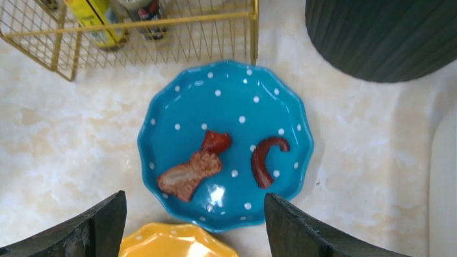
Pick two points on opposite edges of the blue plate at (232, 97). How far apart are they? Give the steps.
Physical size: about 19.3 cm
Edges: (160, 201), (291, 89)
Size in the image = sqrt((291 - 160)^2 + (201 - 89)^2) = 172 px
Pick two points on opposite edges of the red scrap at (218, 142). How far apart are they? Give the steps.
Physical size: about 3.0 cm
Edges: (204, 139), (230, 145)
Size in the image = sqrt((230 - 204)^2 + (145 - 139)^2) = 27 px
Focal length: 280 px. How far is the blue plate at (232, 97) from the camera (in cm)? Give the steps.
Distance from the camera = focal length * physical size / size in the image = 280 * 19.3 / 172 = 31.4 cm
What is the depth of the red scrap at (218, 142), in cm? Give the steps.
Distance from the camera = focal length * physical size / size in the image = 280 * 3.0 / 27 = 31.1 cm
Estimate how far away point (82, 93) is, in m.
0.39
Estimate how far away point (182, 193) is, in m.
0.32
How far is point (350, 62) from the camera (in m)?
0.30
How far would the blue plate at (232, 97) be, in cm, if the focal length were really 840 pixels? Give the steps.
Distance from the camera = focal length * physical size / size in the image = 840 * 19.3 / 172 = 94.3 cm
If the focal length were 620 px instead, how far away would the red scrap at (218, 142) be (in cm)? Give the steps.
Distance from the camera = focal length * physical size / size in the image = 620 * 3.0 / 27 = 68.9 cm
